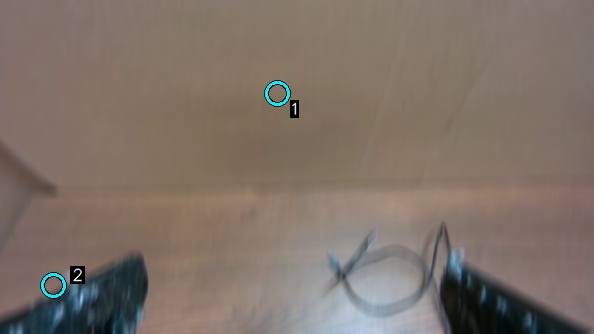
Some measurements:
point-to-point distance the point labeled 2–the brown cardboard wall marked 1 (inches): 22
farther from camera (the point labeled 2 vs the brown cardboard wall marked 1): point labeled 2
